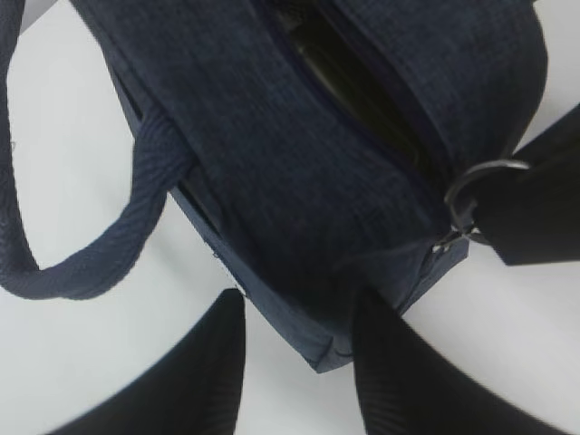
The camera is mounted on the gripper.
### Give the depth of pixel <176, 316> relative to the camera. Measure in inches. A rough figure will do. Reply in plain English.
Pixel <176, 316> sits 11 inches from the camera.

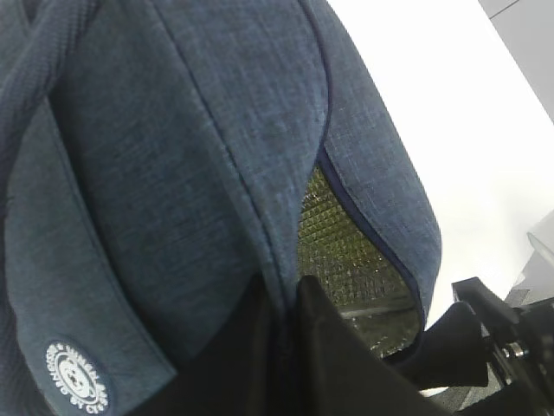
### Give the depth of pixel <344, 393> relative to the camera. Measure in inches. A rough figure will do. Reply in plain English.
Pixel <344, 393> sits 3 inches from the camera.

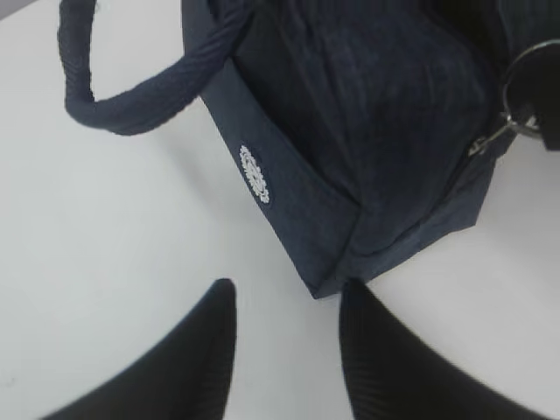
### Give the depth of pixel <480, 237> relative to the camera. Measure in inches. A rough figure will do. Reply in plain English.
Pixel <480, 237> sits 11 inches from the camera.

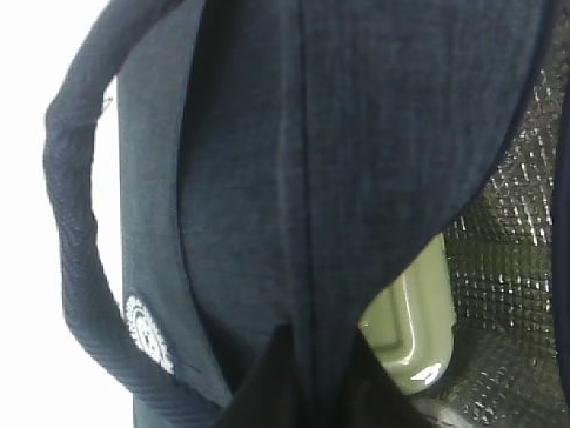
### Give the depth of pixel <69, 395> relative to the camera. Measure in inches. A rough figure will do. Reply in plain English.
Pixel <69, 395> sits 10 inches from the camera.

